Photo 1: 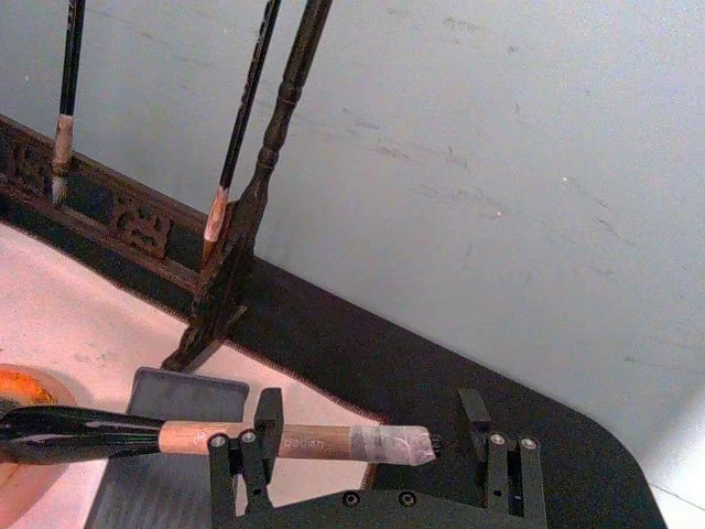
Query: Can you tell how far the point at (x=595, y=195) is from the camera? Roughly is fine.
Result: ~38 centimetres
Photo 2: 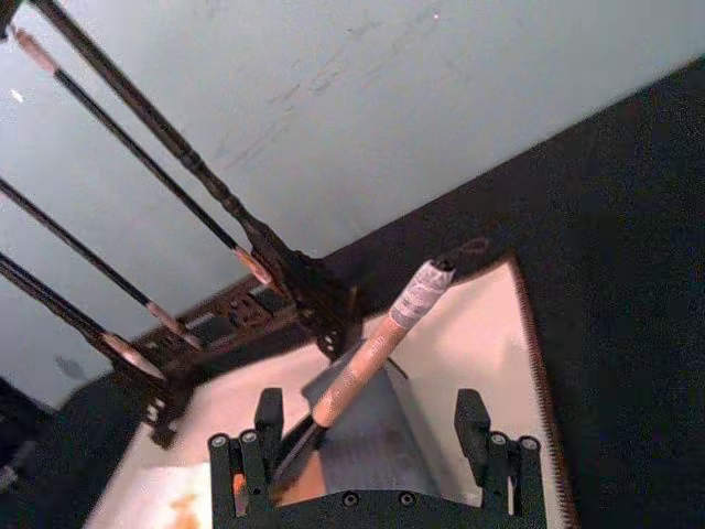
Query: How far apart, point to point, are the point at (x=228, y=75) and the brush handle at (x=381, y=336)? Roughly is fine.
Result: ~35 centimetres
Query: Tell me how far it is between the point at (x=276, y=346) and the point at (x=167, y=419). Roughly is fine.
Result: ~15 centimetres
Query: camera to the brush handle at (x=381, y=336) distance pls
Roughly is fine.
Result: ~20 centimetres
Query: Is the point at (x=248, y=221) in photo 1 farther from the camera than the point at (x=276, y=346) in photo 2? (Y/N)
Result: N
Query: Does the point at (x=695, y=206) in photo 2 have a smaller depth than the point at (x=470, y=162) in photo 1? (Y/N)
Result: Y
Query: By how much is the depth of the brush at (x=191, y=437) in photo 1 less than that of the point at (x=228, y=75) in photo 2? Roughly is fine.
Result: 27 centimetres
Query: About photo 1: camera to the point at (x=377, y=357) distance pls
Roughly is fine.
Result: ~41 centimetres
